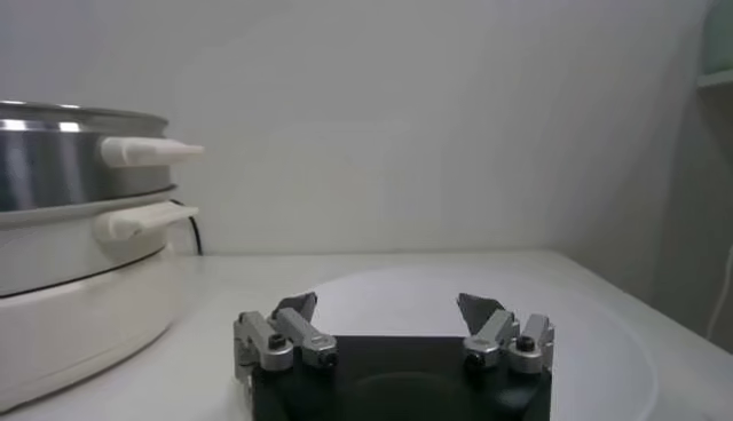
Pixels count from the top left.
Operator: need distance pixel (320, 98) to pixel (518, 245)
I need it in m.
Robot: Around 0.432 m, point to point.
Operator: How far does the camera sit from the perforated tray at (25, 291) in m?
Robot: I can't see the perforated tray here.
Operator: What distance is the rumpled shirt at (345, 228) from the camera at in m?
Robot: I'd need a view that shows the rumpled shirt, and this one doesn't.
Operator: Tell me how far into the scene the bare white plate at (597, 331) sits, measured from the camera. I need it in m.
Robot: About 0.338 m from the camera.
